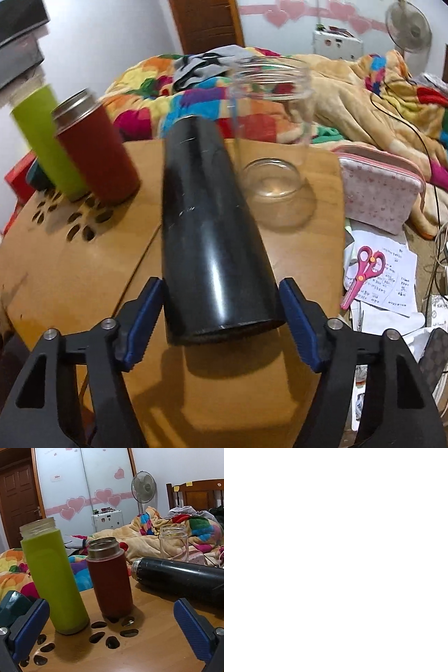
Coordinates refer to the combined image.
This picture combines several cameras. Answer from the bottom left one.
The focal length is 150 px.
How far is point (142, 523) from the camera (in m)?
1.06
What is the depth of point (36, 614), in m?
0.09
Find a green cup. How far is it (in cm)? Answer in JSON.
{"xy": [53, 580], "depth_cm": 19.0}
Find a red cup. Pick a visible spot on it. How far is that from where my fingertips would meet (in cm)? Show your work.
Where the fingertips would meet: pixel (111, 596), depth ≈ 13.1 cm
Red cup: pixel (109, 580), depth ≈ 21.5 cm
Forward = object depth - fingertip depth = 21.5 - 13.1 = 8.4 cm
Right of the fingertips ≈ -0.3 cm
Down from the fingertips ≈ -0.2 cm
Straight-line distance = sqrt(forward^2 + right^2 + down^2) = sqrt(8.4^2 + (-0.3)^2 + (-0.2)^2) = 8.4 cm
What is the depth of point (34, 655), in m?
0.17
